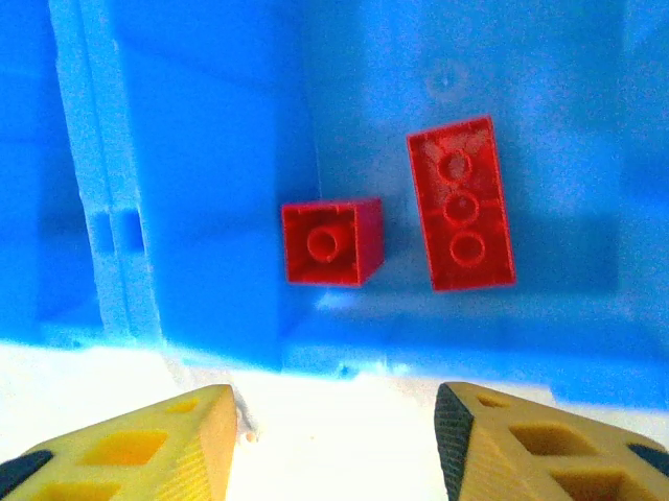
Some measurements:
- Stitching this image onto the left end of a panorama, would the blue tray seen at (x=214, y=112) sit nearer the stitch line than the far edge?
= no
- Which way, left or right, should the robot turn its wrist to bring the blue tray seen at (x=214, y=112) to the middle of the picture?
= left
